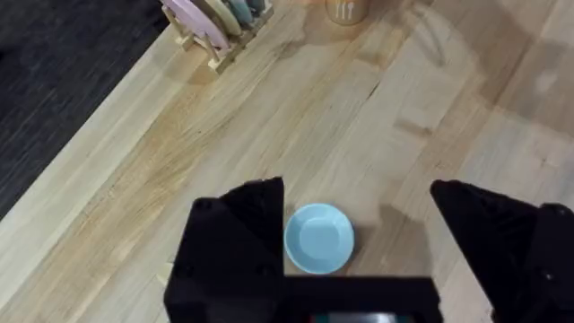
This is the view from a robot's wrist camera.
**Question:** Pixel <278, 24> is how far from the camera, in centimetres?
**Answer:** That's 47.2cm.

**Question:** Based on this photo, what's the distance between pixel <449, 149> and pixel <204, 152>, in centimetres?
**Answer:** About 30.6cm apart.

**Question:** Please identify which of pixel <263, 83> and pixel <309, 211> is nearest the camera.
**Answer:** pixel <309, 211>

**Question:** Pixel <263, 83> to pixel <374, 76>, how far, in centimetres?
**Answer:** About 14.9cm apart.

